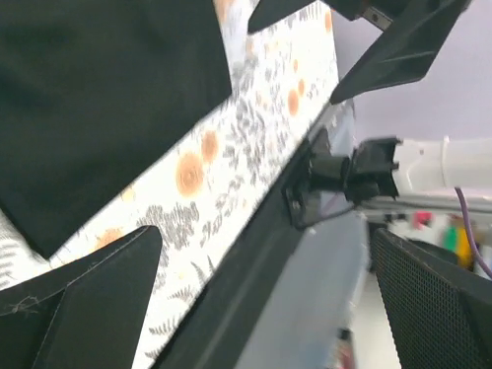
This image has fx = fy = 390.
Q: how far sideways is the floral table cloth at (200,194) from the tool tip
Report lengths in mm. A rough figure will do. Spell it out.
A: Left: sixty-four millimetres
Q: How far to the left or right of where the gripper is pointing is the black cloth at (93,56) in mm? A rough figure will do. Spell it out.
A: Left: one hundred eleven millimetres
Q: What's the approach-axis offset to the black cloth at (93,56) from the fingertips in mm? A rough figure will do. Spell it out.
A: One hundred forty millimetres
Q: How far ahead along the tool axis is the floral table cloth at (200,194) from the TCP in mm? A rough figure will do. Spell it out.
A: One hundred fifty-six millimetres
